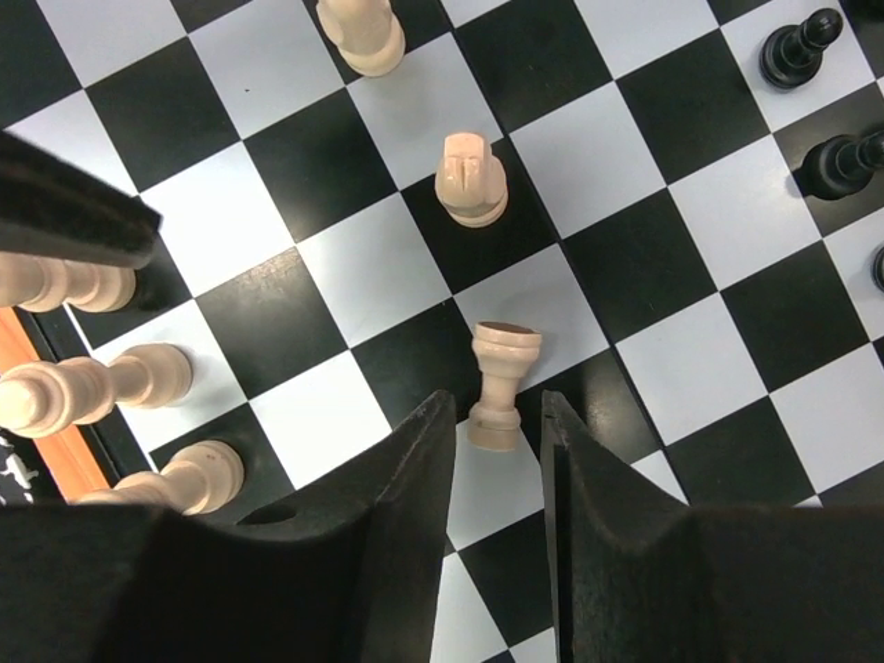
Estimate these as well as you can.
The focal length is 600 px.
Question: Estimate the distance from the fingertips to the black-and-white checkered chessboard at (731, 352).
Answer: about 65 millimeters

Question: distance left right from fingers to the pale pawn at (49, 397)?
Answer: left 87 millimeters

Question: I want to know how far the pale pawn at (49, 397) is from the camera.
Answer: about 115 millimeters

